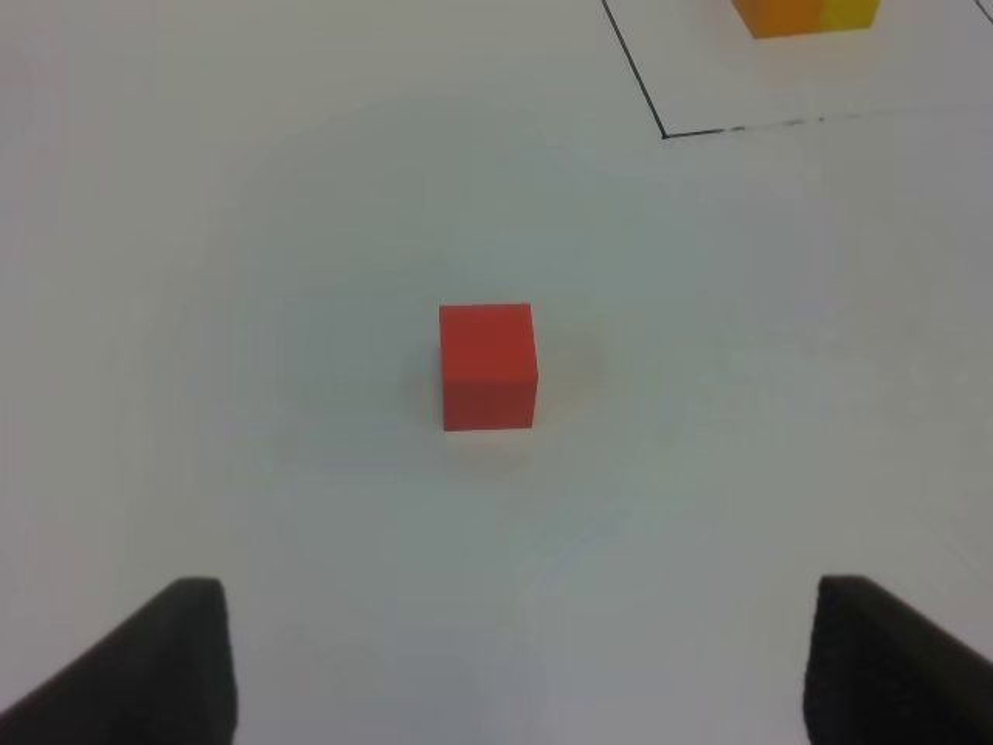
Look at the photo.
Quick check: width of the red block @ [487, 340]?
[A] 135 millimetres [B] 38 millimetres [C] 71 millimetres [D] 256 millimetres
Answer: B
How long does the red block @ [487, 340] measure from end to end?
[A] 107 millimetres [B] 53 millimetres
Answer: B
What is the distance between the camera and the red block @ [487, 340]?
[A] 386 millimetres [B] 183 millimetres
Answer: A
